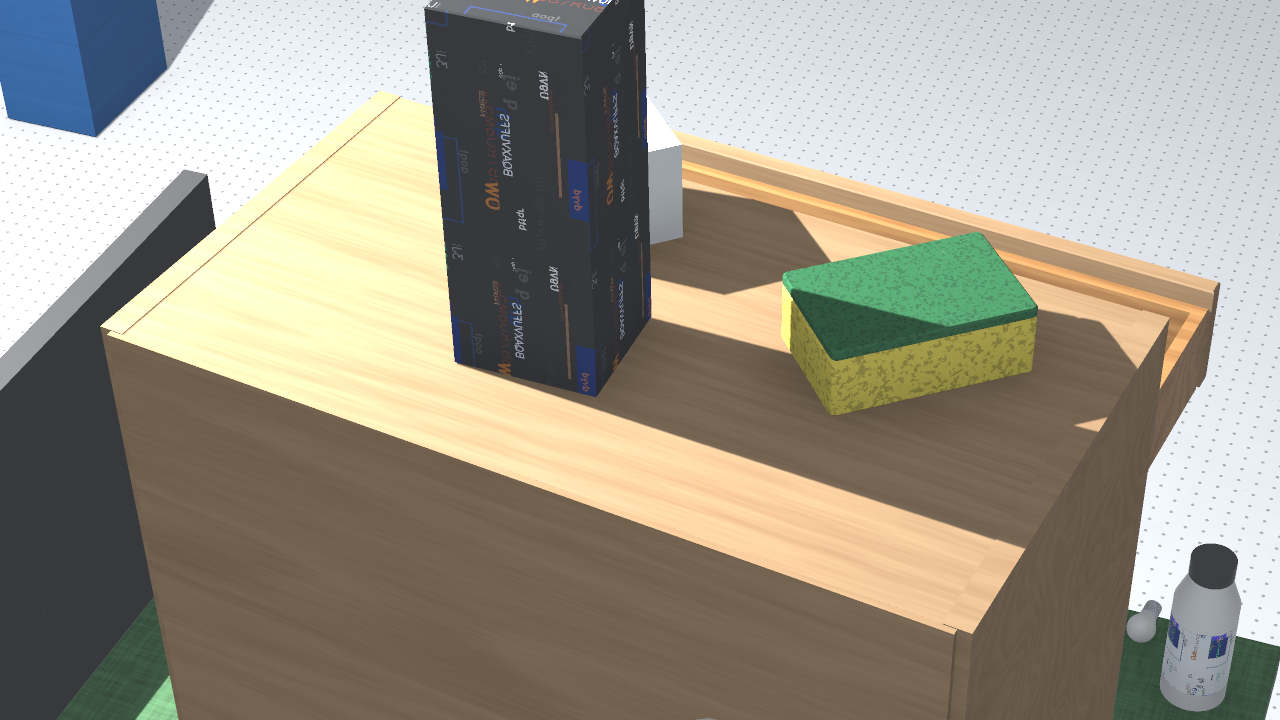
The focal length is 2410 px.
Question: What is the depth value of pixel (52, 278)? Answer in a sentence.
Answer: The camera is separated from pixel (52, 278) by 316.9 centimetres.

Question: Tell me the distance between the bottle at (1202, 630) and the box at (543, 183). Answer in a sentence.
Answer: distance from the bottle at (1202, 630) to the box at (543, 183) is roughly 67.5 centimetres

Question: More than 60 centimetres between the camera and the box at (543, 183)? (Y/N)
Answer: Y

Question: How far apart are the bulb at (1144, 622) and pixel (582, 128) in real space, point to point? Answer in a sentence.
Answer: The distance of the bulb at (1144, 622) from pixel (582, 128) is about 74.8 centimetres.

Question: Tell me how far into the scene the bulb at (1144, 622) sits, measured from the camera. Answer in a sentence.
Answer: The bulb at (1144, 622) sits 165.6 centimetres from the camera.

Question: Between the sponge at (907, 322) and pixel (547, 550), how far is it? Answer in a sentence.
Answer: The real-world distance between pixel (547, 550) and the sponge at (907, 322) is approximately 20.2 centimetres.

